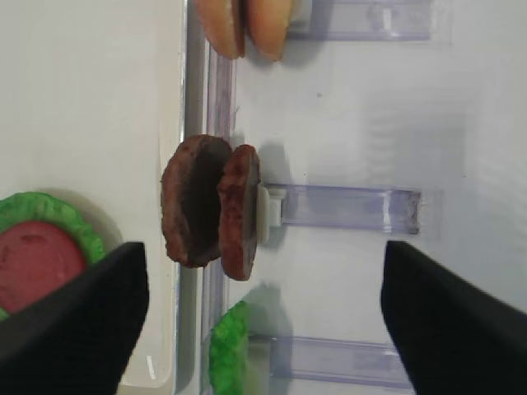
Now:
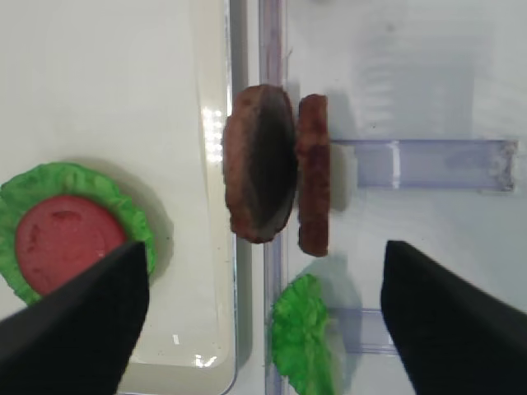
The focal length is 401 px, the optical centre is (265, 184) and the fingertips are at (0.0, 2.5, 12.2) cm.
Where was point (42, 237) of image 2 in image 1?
[11, 257]
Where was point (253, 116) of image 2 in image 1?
[189, 160]
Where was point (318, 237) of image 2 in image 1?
[234, 261]
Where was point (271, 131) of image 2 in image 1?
[205, 173]
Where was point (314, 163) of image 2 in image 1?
[230, 199]
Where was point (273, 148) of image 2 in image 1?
[210, 187]
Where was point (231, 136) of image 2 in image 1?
[169, 175]
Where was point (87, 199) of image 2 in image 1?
[54, 225]
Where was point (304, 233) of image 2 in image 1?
[223, 257]
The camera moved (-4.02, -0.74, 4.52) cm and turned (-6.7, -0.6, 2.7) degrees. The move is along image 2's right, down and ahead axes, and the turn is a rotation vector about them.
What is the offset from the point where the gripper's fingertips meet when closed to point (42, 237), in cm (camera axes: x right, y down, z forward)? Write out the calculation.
In image 1: (11, 257)
Lens distortion: small
Corrected for the turn = (11, 257) rotated by (6.7, 0.6, -2.7) degrees = (23, 221)
Parallax in x = 23 − 42 = -19 px
Pixels from centre = 23 − 265 = -242 px
Depth = (focal length × move right − pixels from centre × move ahead) ÷ parallax = (401 × (-4.02) − (-242) × 4.52) ÷ (-19) = (-1612.02 − (-1093.84)) ÷ (-19) = -518.18 ÷ (-19) = 27.3 cm
Right of the camera = (x − centre x) × depth ÷ focal length = (42 − 265) × 27.3 ÷ 401 = -15.2 cm
Down from the camera = (y − centre y) × depth ÷ focal length = (237 − 184) × 27.3 ÷ 401 = 3.6 cm
From the fingertips = (right, down, depth) − fingertips = (-15.2, 3.6, 27.3) − (0.0, 2.5, 12.2) = (-15.2, 1.1, 15.1) cm
Would closing now pinch that exact spot? no
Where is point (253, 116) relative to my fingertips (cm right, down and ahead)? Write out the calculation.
In image 1: (189, 160)
Lens distortion: small
Corrected for the turn = (189, 160) rotated by (6.7, 0.6, -2.7) degrees = (190, 116)
Parallax in x = 190 − 253 = -63 px
Pixels from centre = 190 − 265 = -75 px
Depth = (focal length × move right − pixels from centre × move ahead) ÷ parallax = (401 × (-4.02) − (-75) × 4.52) ÷ (-63) = (-1612.02 − (-339)) ÷ (-63) = -1273.02 ÷ (-63) = 20.2 cm
Right of the camera = (x − centre x) × depth ÷ focal length = (253 − 265) × 20.2 ÷ 401 = -0.6 cm
Down from the camera = (y − centre y) × depth ÷ focal length = (116 − 184) × 20.2 ÷ 401 = -3.4 cm
From the fingertips = (right, down, depth) − fingertips = (-0.6, -3.4, 20.2) − (0.0, 2.5, 12.2) = (-0.6, -5.9, 8.0) cm
Would closing now pinch that exact spot? no
